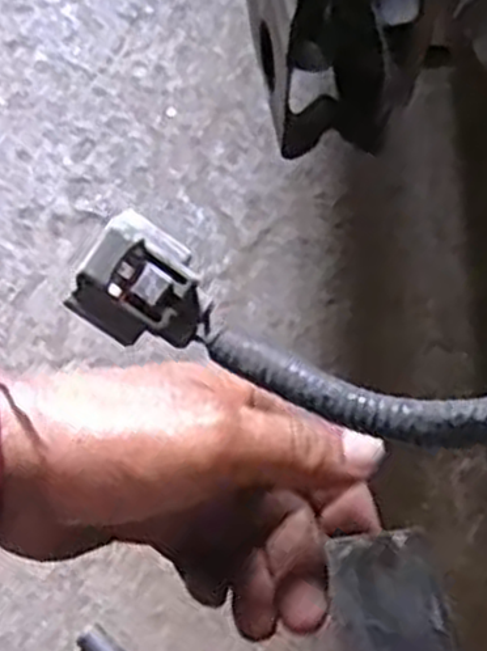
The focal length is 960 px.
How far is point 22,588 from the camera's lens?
69.2 cm

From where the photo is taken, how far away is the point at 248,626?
0.332 m

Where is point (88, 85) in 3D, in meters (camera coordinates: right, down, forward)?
(-0.140, -0.214, 0.916)

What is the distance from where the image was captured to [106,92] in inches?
35.99

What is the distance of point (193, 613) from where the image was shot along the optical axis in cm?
68.5

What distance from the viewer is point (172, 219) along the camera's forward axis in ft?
2.799

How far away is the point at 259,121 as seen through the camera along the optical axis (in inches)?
35.90

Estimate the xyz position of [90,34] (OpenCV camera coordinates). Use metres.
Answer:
(-0.141, -0.266, 0.945)

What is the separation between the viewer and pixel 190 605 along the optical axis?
2.251ft

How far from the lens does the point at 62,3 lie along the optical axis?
96.2cm

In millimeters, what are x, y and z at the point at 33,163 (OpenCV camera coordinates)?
(-182, -138, 871)

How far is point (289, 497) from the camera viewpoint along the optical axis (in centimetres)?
34.6

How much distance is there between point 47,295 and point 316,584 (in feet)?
1.778
